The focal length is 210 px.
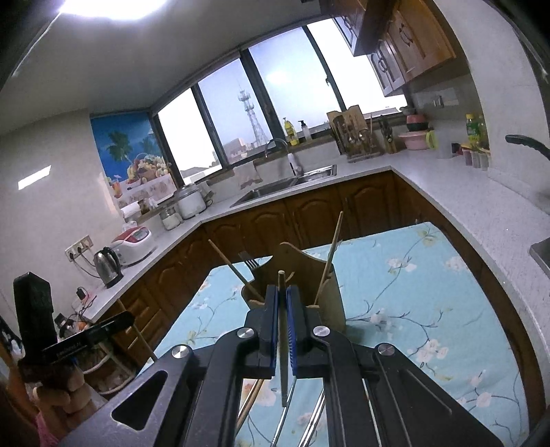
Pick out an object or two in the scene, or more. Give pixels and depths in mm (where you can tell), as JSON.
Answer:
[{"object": "knife rack", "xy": [351, 136], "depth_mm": 1357}, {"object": "grey counter", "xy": [464, 199]}, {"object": "kettle", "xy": [107, 268], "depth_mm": 946}, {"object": "fork", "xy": [249, 263]}, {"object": "wooden utensil holder", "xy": [330, 296], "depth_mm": 292}]

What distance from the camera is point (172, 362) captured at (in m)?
0.06

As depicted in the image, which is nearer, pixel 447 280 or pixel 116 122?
pixel 447 280

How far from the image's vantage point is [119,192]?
153.0 centimetres

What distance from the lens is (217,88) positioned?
174.8 centimetres

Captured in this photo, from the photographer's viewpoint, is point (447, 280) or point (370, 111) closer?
point (447, 280)

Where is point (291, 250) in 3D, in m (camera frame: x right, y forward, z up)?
(0.019, 0.335, -0.022)

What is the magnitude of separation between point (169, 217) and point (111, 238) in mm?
595

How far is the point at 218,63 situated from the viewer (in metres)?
1.55

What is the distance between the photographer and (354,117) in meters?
1.31

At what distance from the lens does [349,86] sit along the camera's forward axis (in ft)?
4.76

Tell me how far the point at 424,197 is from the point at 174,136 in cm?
249.9

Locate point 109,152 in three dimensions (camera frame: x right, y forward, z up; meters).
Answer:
(-1.635, 1.426, 0.803)

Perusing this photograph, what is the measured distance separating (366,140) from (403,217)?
0.65m

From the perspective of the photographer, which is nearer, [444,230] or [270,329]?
[270,329]

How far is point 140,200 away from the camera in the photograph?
174.7 cm

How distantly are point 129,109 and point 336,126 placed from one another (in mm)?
2217

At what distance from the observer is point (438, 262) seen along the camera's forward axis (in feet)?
1.24
